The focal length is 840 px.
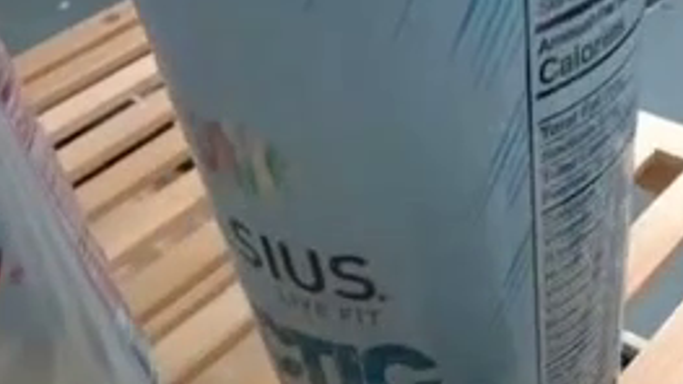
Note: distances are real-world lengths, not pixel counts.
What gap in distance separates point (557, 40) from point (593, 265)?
0.035 meters

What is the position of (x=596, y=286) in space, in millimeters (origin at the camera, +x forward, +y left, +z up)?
(110, -34, -13)

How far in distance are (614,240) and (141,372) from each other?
0.127 m

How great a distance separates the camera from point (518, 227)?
0.097m

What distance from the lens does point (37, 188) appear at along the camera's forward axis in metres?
0.162

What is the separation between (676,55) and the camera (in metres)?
2.129

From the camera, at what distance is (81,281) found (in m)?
0.176

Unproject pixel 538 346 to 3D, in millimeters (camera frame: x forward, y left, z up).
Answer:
(109, -26, -20)

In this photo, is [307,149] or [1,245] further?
[1,245]

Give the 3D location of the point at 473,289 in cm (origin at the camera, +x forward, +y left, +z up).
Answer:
(10.1, -1.6, -1.2)

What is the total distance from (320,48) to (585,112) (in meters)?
0.031

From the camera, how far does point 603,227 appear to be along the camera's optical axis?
0.106 m

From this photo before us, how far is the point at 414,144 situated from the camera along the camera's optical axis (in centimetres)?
8.8

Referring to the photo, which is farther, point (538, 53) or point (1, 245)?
point (1, 245)

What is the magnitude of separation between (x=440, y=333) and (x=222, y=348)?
0.445 ft

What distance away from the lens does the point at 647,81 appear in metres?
2.060

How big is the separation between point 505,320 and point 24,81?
0.308 metres

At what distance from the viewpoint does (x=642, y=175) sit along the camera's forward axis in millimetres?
255

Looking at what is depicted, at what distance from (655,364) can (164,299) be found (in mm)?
138

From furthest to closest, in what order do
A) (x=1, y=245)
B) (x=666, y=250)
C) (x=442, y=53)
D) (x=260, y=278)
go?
(x=666, y=250)
(x=1, y=245)
(x=260, y=278)
(x=442, y=53)

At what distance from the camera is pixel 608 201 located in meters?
0.104

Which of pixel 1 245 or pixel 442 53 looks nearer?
pixel 442 53

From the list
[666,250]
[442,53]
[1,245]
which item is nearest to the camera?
[442,53]
